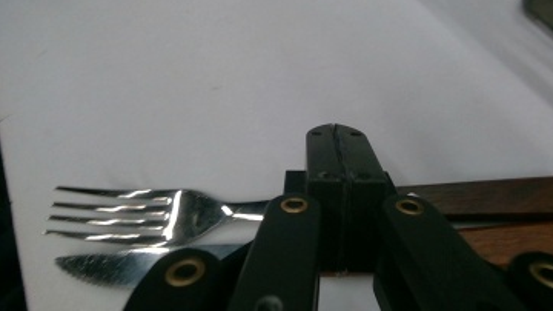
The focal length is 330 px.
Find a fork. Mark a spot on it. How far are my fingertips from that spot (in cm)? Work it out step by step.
Where the fingertips would meet: at (325, 152), depth ≈ 11.2 cm
Fork: at (178, 214), depth ≈ 13.8 cm
Forward = object depth - fingertip depth = 13.8 - 11.2 = 2.6 cm
Right of the fingertips ≈ -5.9 cm
Down from the fingertips ≈ 2.8 cm
Total distance = √(forward² + right² + down²) = √(2.6² + (-5.9)² + 2.8²) = 7.0 cm
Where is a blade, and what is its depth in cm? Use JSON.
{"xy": [117, 268], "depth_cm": 13.1}
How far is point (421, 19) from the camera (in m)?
0.18
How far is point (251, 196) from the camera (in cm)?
14.1
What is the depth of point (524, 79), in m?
0.15
